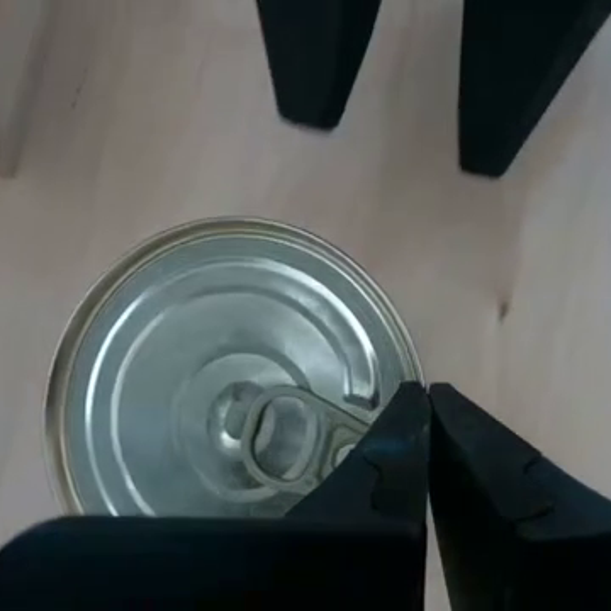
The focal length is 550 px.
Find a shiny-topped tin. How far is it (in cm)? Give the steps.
Pixel: (235, 345)
Endpoints: (53, 367), (418, 367)
Size in pixels = 418 - 53 = 365 px
Actual size ~ 7.5 cm
Depth = focal length * actual size / size in pixels = 550 * 7.5 / 365 = 11.3 cm
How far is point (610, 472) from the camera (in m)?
0.16
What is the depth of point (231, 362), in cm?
11.4
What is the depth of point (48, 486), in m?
0.15
